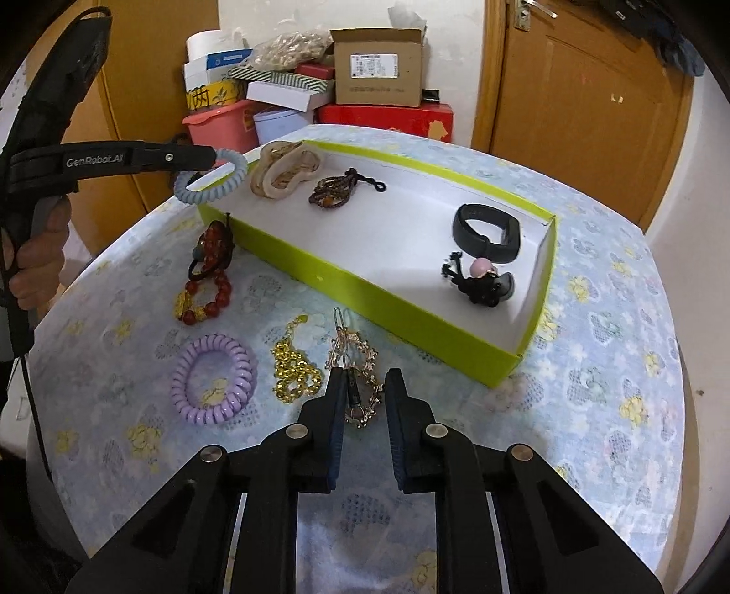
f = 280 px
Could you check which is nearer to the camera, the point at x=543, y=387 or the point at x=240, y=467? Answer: the point at x=240, y=467
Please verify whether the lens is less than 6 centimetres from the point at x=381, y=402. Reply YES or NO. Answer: NO
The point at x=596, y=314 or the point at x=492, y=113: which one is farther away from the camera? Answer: the point at x=492, y=113
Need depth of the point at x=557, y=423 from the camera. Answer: 11.4 centimetres
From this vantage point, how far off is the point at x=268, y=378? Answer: 13.7 centimetres
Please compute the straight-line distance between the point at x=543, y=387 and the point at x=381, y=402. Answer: 9.1 centimetres
